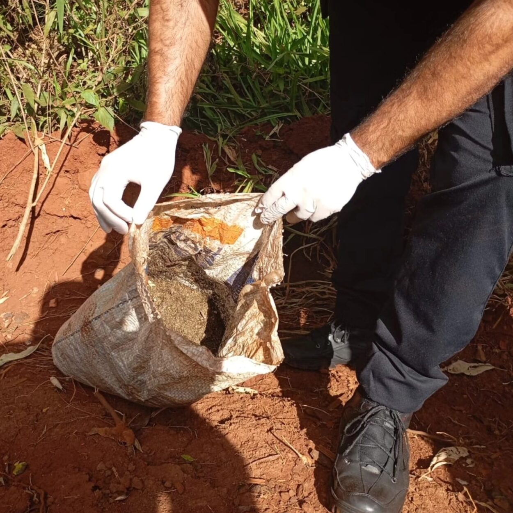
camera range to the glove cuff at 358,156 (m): 1.2
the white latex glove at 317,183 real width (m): 0.1
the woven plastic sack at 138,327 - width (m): 0.3
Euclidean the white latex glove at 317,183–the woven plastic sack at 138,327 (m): 0.4
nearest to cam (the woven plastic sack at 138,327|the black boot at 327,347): woven plastic sack
